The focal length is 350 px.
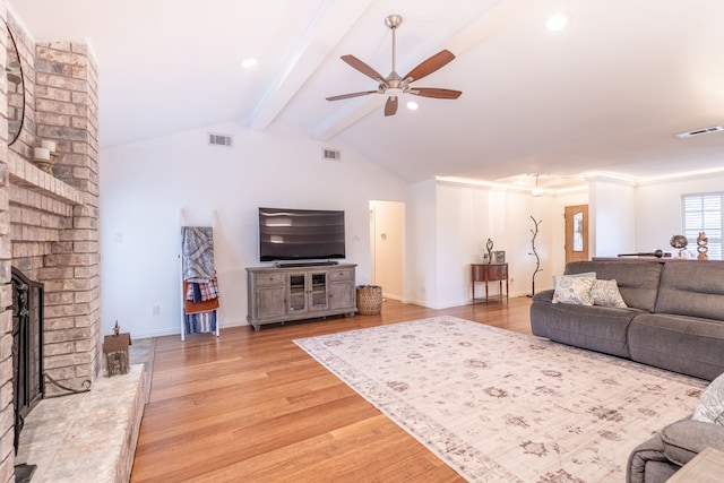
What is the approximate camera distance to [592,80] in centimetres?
323

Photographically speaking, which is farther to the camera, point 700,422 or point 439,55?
point 439,55

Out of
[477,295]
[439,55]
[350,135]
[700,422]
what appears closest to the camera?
[700,422]

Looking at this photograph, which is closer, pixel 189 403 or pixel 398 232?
pixel 189 403

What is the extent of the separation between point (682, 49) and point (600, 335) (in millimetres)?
2549

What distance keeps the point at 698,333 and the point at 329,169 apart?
4.84 meters

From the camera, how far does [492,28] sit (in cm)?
269

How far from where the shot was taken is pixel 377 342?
4172 millimetres

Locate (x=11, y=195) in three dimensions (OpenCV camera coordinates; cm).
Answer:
(-152, -20, 154)

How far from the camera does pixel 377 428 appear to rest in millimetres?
2295

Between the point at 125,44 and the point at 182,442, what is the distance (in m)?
2.58

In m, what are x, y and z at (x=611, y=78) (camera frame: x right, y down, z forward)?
(2.23, -1.46, 3.17)

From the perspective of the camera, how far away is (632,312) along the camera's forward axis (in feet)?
11.4

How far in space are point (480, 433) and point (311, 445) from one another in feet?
3.40

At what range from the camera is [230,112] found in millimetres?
4523

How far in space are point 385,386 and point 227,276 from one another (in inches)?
121

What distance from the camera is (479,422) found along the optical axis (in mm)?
2326

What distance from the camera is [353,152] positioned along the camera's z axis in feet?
20.0

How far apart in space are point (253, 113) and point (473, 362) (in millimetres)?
4003

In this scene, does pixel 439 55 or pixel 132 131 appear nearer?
pixel 439 55

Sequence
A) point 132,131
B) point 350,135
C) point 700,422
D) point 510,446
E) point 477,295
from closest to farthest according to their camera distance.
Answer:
point 700,422, point 510,446, point 132,131, point 350,135, point 477,295

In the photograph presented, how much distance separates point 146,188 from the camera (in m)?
4.55

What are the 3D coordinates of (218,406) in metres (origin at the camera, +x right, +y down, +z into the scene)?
(-1.06, 1.23, 2.63)
